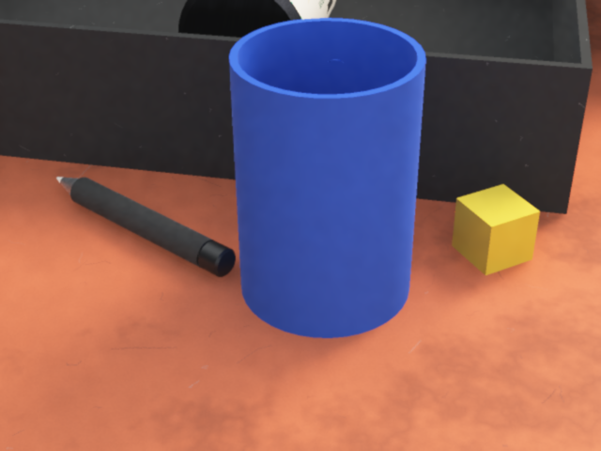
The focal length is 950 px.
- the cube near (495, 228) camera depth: 399 mm
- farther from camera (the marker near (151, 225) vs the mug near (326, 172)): The marker
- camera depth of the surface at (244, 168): 355 mm
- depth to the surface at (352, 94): 321 mm
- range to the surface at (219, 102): 457 mm
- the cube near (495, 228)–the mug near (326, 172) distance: 99 mm
